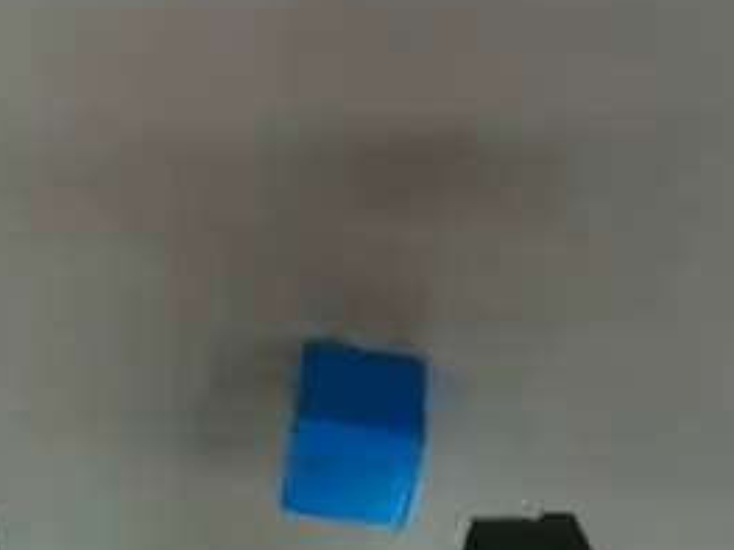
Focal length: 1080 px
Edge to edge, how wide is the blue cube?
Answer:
1.9 inches
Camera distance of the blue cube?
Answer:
15.4 inches
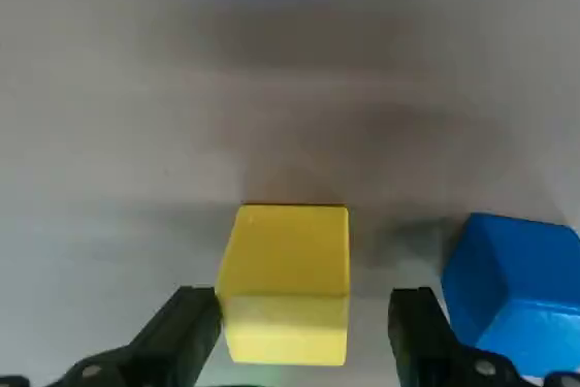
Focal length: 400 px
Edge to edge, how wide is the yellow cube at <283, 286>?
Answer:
1.8 inches
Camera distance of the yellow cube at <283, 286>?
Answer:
5.5 inches
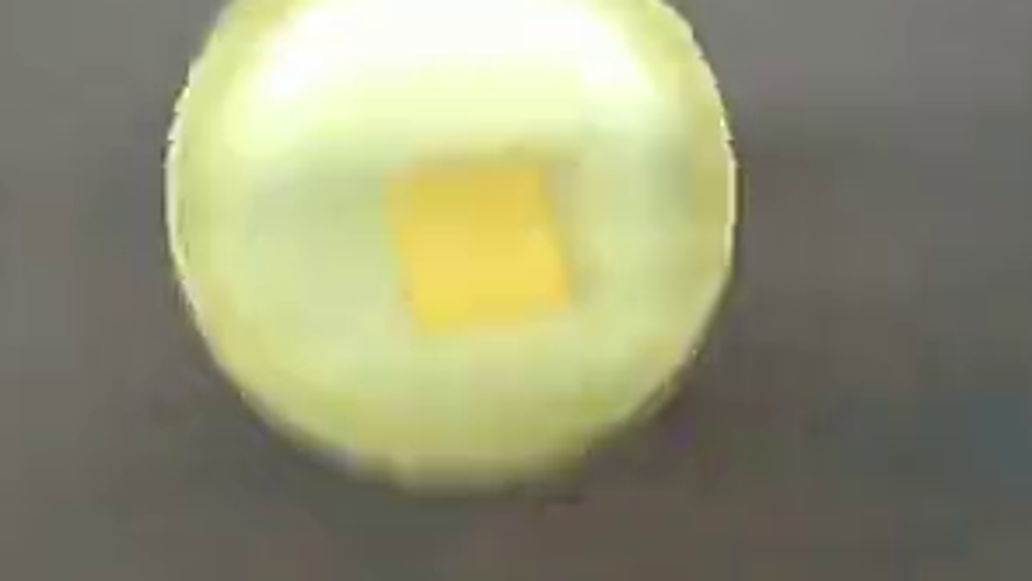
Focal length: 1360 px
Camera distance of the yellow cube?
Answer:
16.6 inches
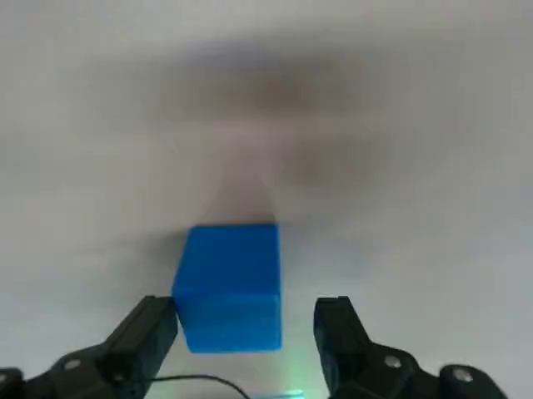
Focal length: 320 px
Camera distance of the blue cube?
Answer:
5.6 inches
